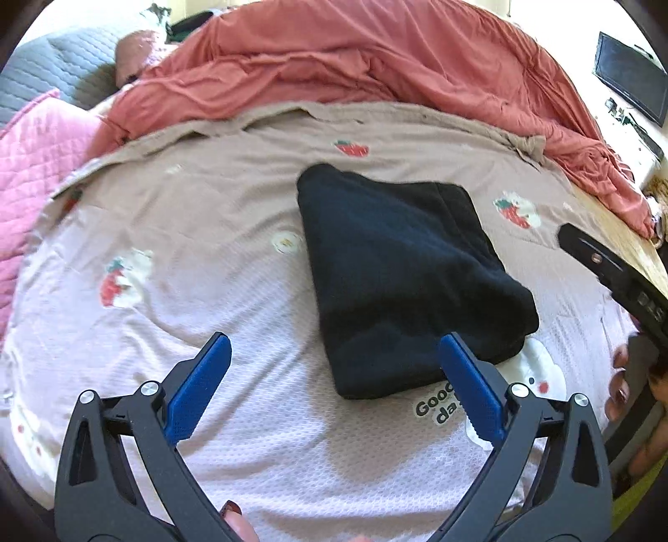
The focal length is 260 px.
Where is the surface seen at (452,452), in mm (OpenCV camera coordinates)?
(96, 150, 149)

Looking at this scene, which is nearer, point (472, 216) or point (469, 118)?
point (472, 216)

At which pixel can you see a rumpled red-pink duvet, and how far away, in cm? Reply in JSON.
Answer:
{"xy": [375, 71], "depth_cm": 47.7}

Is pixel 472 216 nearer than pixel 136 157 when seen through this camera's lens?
Yes

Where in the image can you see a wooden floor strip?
(626, 242)

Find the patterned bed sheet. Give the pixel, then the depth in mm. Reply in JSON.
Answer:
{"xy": [187, 250], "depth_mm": 266}

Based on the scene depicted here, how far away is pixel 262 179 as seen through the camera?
0.337 meters

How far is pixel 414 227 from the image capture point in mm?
223

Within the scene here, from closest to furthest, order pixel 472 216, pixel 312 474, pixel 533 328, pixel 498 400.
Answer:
pixel 498 400 < pixel 312 474 < pixel 533 328 < pixel 472 216

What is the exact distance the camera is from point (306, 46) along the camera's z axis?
1.363 feet

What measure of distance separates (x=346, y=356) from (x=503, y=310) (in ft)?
0.447

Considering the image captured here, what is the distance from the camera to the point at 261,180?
0.337 meters

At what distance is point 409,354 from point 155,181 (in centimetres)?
44.2

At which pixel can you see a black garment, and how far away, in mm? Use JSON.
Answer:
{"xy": [400, 271], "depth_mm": 188}

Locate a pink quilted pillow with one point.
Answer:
[38,166]

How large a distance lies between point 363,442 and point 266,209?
0.897 ft

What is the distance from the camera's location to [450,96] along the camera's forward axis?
46.7 cm

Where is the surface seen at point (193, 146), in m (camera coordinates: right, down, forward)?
(-0.268, -0.232, 0.405)

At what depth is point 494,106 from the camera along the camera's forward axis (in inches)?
18.38

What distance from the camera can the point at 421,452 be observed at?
0.152 m

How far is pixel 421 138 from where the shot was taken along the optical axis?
0.445 m

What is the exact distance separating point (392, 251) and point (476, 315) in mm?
88
